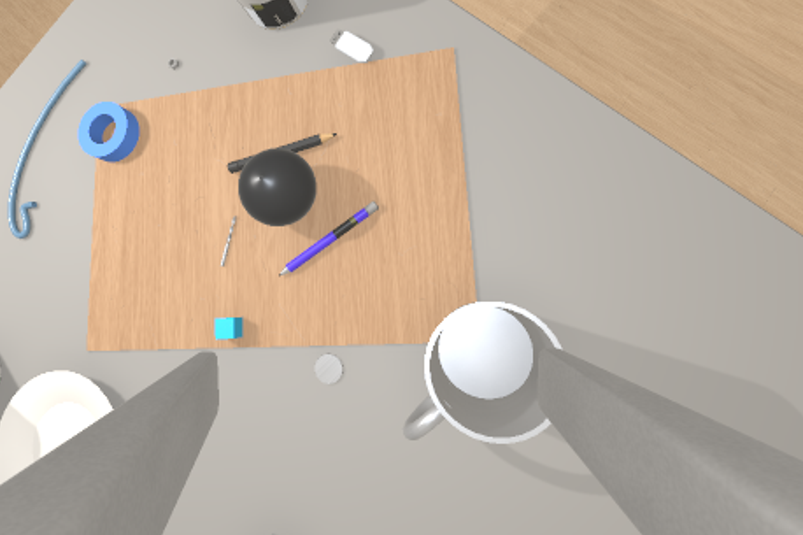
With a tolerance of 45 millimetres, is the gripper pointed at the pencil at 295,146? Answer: No.
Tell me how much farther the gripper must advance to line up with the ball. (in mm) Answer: 266 millimetres.
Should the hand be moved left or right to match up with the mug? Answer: Right.
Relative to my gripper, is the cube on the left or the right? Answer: Left.
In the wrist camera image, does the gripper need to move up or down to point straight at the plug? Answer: Up.
